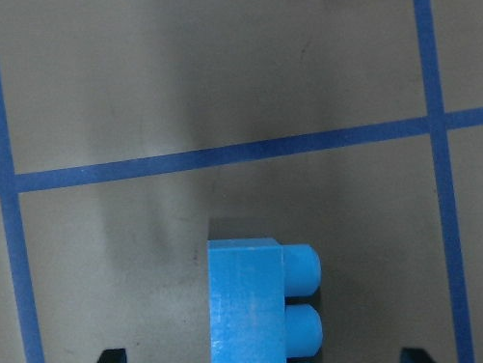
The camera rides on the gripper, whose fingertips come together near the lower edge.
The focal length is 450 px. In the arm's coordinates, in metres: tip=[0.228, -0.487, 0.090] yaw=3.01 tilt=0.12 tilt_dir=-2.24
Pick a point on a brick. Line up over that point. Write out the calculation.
Brick: at (258, 332)
Going straight down, the gripper lands at: (251, 312)
Gap right in the picture ≈ 0.003 m
Gap up in the picture ≈ -0.010 m
Picture right, in the arm's axes = (cos(yaw), sin(yaw)) = (cos(3.01), sin(3.01)) = (-0.991, 0.131)
Picture up, in the arm's axes = (-sin(yaw), cos(yaw)) = (-0.131, -0.991)
Move = gap right × picture right + gap up × picture up = 0.003 × (-0.991, 0.131) + (-0.010) × (-0.131, -0.991) = (-0.002, 0.010) m
Goal = tip + move = (0.228, -0.487) + (-0.002, 0.010) = (0.226, -0.477) m
Distance to move = √((-0.002)² + 0.010²) = 0.010 m
Lined up before the move (within 0.02 m)? 0.010 < 0.02, so yes
